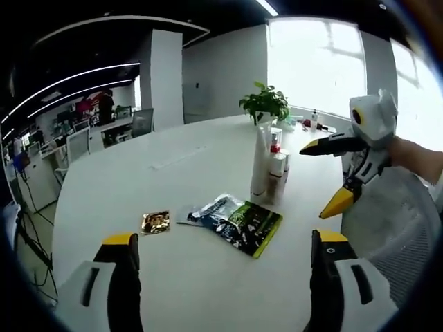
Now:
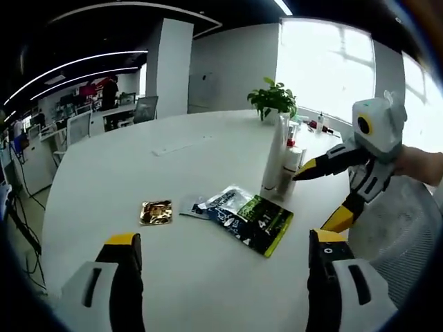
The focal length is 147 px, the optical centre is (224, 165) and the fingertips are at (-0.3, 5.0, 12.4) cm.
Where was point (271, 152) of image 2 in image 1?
[256, 160]
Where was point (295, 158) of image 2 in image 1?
[279, 164]
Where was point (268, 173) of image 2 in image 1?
[255, 180]
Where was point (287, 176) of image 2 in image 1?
[273, 181]
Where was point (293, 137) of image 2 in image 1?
[277, 144]
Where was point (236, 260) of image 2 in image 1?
[229, 263]
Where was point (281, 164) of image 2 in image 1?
[266, 171]
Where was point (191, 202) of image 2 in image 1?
[186, 211]
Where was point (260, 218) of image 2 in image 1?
[250, 223]
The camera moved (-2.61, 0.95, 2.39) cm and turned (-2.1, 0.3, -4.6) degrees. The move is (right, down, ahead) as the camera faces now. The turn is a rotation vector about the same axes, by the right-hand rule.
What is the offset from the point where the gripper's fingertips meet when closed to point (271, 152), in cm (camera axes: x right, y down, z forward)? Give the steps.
Match in image 1: (256, 160)
Lens distortion: too large to triangulate
Depth: about 26.1 cm
Right of the camera: about 8.7 cm
Down from the camera: about -2.5 cm
From the fingertips = (right, down, depth) - fingertips = (8.7, -2.5, 26.1) - (-0.3, 5.0, 12.4) = (9.0, -7.5, 13.7) cm
Would closing now pinch that exact spot? no
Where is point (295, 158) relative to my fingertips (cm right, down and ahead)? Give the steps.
Match in image 1: (279, 164)
Lens distortion: too large to triangulate
Depth: about 26.0 cm
Right of the camera: about 13.7 cm
Down from the camera: about -1.4 cm
From the fingertips = (right, down, depth) - fingertips = (13.7, -1.4, 26.0) - (-0.3, 5.0, 12.4) = (14.0, -6.4, 13.6) cm
Would closing now pinch that exact spot? no
